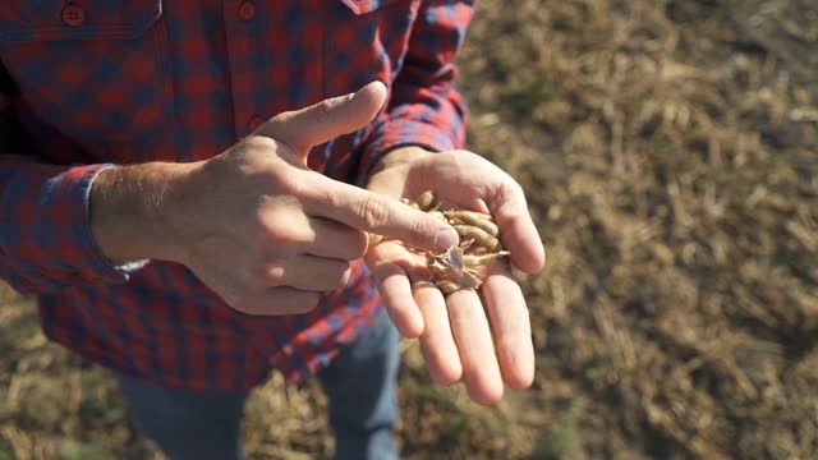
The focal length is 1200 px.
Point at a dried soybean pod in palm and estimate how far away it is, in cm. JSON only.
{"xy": [478, 237], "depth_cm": 90.9}
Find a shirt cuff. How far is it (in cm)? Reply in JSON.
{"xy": [403, 139], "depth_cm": 97.3}
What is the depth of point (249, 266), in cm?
80.3
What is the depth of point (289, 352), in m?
1.044
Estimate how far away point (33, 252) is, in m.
0.847
